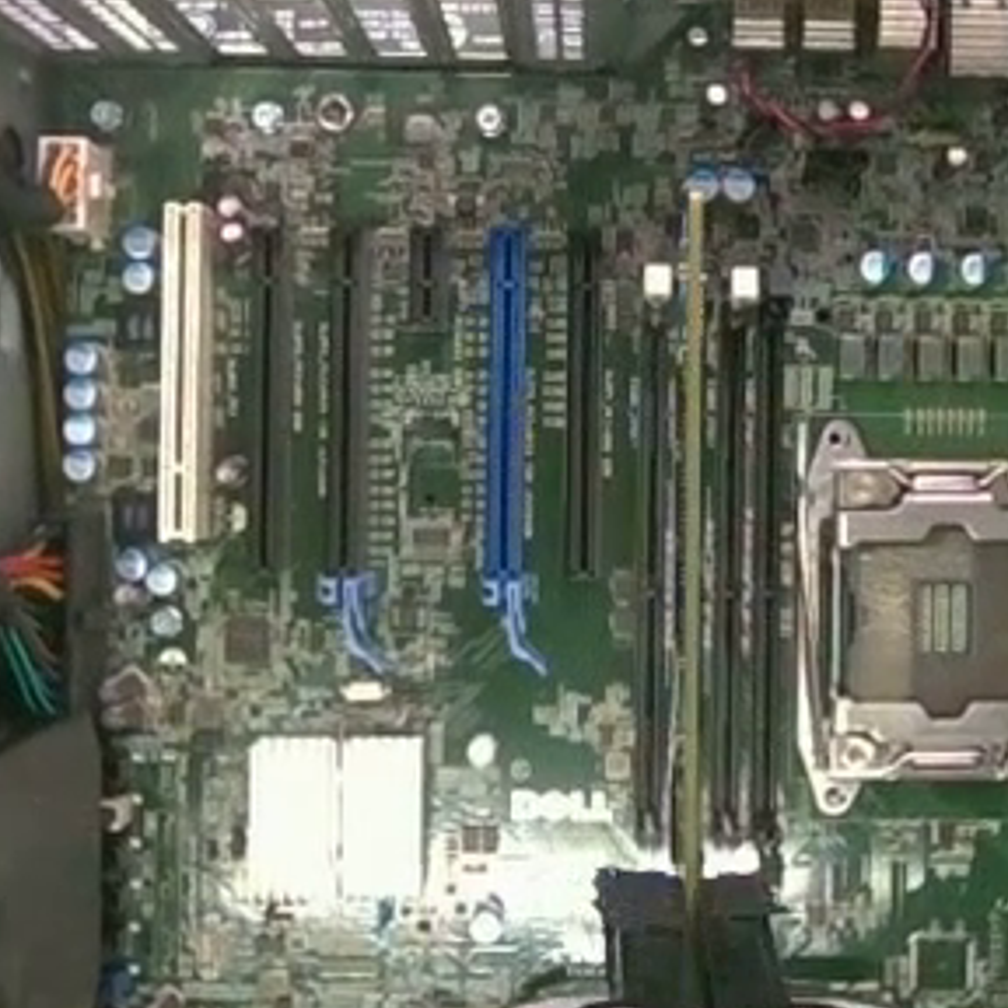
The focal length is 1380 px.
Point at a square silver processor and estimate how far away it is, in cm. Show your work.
Location: (946, 659)
Opposite edges: (948, 463), (948, 778)
Size in pixels = 778 − 463 = 315 px
Real size ≈ 8.3 cm
Distance = focal length × real size ÷ size in pixels = 1380 × 8.3 ÷ 315 = 36.4 cm
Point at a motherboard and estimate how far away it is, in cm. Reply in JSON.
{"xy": [488, 386], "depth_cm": 36.1}
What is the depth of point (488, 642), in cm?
36.2
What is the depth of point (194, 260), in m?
0.347
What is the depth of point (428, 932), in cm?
36.1
